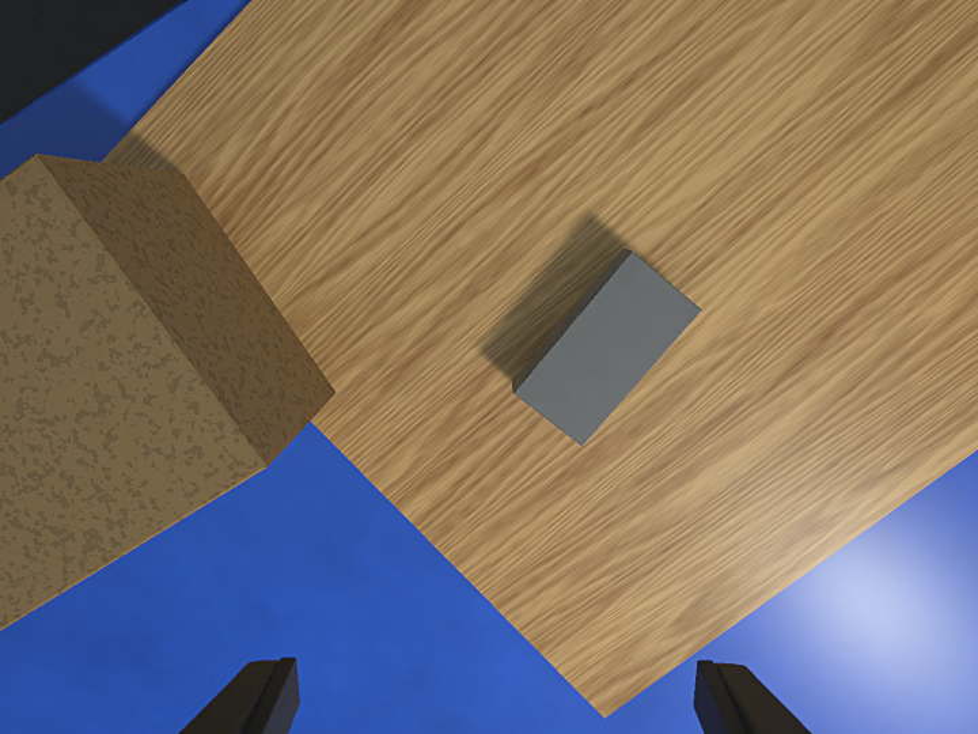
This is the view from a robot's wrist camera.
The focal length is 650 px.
| up/down move to align with the block at (x=605, y=347) (tool frame) | 15 mm up |
| the block at (x=605, y=347) along-axis offset from the jaw tips | 155 mm |
| lateral correction for the box at (x=127, y=369) | left |
| fingertip line-up move for the spot at pixel (x=315, y=102) | 67 mm to the left / 103 mm up |
| fingertips to the box at (x=127, y=369) along approach axis | 91 mm |
| the block at (x=605, y=347) left or right of hand | right |
| the spot at pixel (x=315, y=102) forward separation from fingertips along the tool axis | 174 mm |
| Camera frame vertical offset sign from the tool axis for the box at (x=127, y=369) | up |
